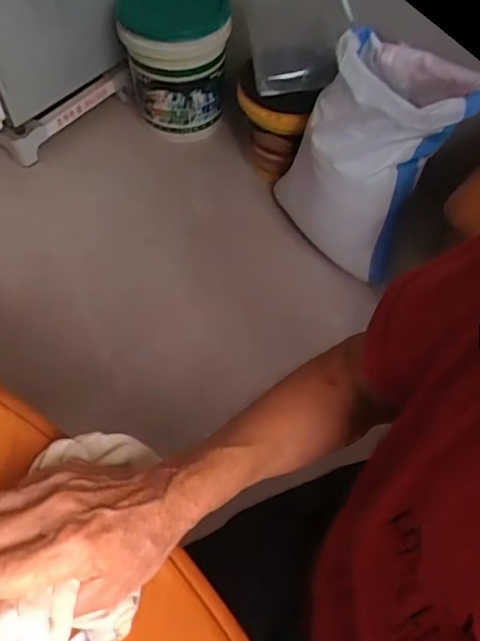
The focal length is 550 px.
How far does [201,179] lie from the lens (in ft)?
5.002

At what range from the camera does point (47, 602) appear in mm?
289

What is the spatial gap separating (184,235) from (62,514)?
132.4 cm

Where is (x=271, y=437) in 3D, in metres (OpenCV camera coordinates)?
(0.022, 0.080, 0.380)

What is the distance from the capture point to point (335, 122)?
1105 millimetres

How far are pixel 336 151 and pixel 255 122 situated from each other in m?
0.292

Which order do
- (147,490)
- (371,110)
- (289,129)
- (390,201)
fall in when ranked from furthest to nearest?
(289,129) → (390,201) → (371,110) → (147,490)

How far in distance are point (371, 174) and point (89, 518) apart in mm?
986

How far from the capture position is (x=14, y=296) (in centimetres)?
145.4

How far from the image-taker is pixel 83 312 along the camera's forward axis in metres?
1.539

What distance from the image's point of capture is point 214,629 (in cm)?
33.6

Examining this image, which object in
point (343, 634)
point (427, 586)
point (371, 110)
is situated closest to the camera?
point (427, 586)

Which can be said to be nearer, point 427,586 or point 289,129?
point 427,586

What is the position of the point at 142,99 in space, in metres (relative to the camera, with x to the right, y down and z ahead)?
(-0.276, -0.625, 1.545)

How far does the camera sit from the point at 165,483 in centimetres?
34.0

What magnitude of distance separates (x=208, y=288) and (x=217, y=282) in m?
0.031

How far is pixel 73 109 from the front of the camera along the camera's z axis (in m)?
1.548

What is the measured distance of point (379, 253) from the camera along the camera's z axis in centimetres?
127.3

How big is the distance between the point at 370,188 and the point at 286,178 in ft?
0.912

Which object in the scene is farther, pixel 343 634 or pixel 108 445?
pixel 343 634

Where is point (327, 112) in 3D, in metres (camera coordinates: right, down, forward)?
(0.181, -0.433, 1.137)

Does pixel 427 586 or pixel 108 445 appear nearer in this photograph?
pixel 427 586

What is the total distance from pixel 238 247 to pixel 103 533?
1322 mm
